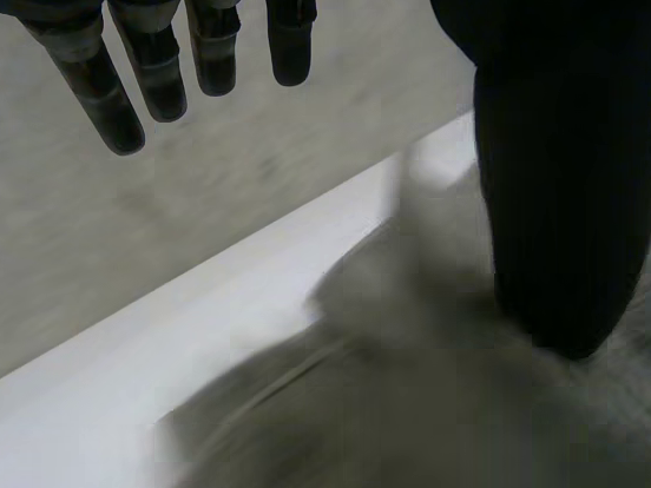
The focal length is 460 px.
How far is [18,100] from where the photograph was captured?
0.49 m

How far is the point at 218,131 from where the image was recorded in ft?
2.02

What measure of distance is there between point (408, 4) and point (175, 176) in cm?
50.8

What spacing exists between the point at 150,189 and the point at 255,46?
25.0 centimetres

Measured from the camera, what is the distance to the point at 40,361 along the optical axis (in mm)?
480

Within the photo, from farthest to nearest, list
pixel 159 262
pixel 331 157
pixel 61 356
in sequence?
pixel 331 157 > pixel 159 262 > pixel 61 356

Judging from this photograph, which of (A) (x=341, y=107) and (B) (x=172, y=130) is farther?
(A) (x=341, y=107)

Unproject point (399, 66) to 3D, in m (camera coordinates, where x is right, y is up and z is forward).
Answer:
(0.123, 0.297, 0.788)

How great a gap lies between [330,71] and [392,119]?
0.14 m

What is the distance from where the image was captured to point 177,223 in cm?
58.6

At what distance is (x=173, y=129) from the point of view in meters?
0.58

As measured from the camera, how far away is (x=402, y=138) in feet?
2.60

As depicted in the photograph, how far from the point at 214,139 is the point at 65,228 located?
0.21 m

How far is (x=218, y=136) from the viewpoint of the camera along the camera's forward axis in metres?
0.61

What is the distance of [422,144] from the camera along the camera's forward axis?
76.8 centimetres

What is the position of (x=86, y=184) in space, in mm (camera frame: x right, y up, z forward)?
(-278, 69, 528)

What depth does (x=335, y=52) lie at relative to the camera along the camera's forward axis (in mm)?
717

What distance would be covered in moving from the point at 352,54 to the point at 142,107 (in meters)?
0.34

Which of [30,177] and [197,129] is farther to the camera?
[197,129]

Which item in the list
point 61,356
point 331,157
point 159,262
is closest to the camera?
point 61,356

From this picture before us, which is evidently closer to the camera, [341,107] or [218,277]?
[218,277]

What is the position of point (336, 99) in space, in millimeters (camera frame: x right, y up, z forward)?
(17, 222, 719)
